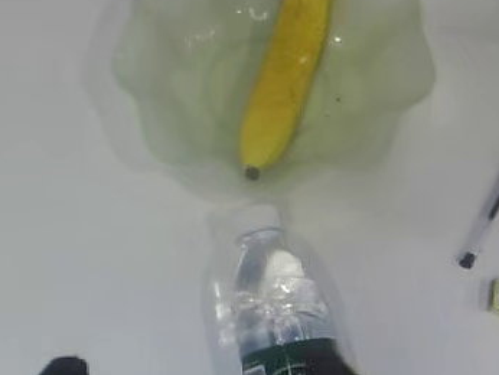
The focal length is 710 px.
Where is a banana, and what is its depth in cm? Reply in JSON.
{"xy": [286, 42], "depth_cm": 51.2}
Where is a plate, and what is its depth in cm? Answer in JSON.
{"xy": [152, 56], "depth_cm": 52.3}
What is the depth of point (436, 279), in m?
0.48
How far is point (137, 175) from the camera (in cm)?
52.0
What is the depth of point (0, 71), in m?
0.56
